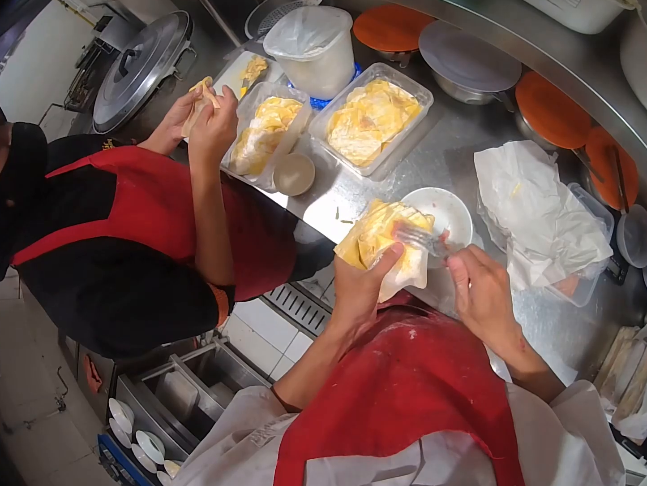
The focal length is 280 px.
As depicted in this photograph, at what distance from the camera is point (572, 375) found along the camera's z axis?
413 millimetres

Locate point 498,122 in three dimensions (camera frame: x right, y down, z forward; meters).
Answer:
(0.431, -0.314, 0.549)

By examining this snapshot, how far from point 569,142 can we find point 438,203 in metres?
0.34

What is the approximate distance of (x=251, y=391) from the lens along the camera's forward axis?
1.152ft

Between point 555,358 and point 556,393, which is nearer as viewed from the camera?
point 556,393

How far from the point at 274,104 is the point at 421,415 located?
0.69 m

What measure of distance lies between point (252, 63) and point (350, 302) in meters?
0.69

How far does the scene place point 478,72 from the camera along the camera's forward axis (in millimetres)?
421

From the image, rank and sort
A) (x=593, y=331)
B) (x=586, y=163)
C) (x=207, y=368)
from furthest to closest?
(x=207, y=368) → (x=593, y=331) → (x=586, y=163)

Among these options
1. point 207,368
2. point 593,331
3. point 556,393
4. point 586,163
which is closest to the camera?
point 556,393

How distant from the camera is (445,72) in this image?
43.6cm

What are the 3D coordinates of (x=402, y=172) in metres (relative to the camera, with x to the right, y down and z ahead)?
(0.166, -0.150, 0.559)

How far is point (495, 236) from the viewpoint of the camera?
1.426 ft

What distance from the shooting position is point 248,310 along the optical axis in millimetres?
1564

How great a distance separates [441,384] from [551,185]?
1.533ft

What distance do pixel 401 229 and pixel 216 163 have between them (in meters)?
0.28

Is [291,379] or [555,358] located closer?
[291,379]

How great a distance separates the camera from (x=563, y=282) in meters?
0.42

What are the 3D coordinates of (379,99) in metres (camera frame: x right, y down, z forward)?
(0.115, -0.318, 0.544)

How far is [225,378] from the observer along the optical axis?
1397 millimetres

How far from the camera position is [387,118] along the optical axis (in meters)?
0.54

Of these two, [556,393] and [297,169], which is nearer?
[556,393]

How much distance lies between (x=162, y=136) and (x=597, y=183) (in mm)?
888
